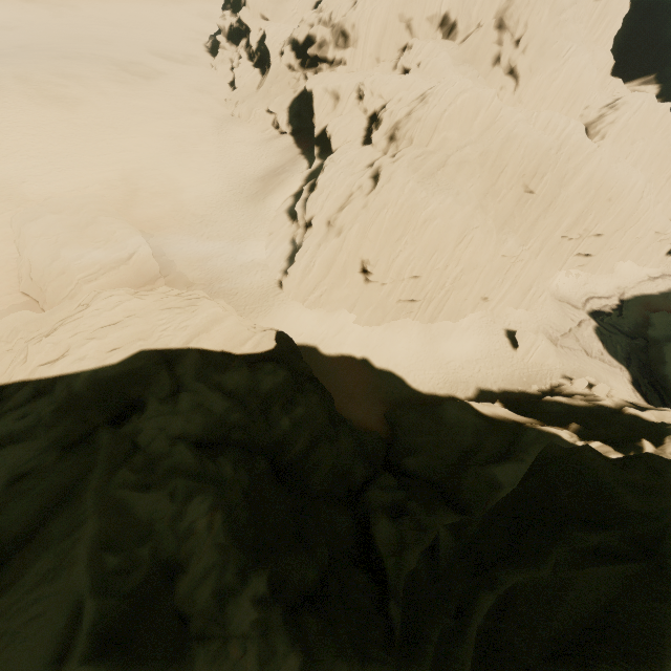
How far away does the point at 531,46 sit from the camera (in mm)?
37125

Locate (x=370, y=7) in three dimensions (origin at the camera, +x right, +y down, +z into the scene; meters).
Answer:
(4.00, -37.29, 38.19)

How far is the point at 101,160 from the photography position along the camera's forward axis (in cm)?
3325

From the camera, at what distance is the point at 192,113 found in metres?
45.7

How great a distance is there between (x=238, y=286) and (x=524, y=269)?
3004 centimetres

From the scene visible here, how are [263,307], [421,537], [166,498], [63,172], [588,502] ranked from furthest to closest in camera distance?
1. [63,172]
2. [263,307]
3. [421,537]
4. [166,498]
5. [588,502]

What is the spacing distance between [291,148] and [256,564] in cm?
4582

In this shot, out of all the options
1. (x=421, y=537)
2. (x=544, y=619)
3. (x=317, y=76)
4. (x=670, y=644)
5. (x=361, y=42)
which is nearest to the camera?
(x=670, y=644)

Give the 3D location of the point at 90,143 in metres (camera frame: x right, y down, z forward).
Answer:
(-24.81, -19.50, 34.00)

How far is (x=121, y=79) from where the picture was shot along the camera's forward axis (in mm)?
45844

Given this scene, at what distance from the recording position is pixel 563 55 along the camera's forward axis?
37375 millimetres

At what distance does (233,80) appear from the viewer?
59.5 meters

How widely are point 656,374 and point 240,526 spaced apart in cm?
4181

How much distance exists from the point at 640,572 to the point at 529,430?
71.7 ft

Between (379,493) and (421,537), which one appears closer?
(421,537)

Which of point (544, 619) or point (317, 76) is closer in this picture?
point (544, 619)

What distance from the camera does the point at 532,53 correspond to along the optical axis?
37.1 meters

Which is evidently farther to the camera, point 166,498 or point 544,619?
point 166,498

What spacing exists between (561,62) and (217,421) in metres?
51.0

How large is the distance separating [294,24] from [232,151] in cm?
2833

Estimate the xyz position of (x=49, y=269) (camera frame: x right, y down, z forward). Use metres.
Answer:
(-19.65, -4.51, 23.08)

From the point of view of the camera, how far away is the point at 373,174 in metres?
29.8

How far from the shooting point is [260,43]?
53.5 m
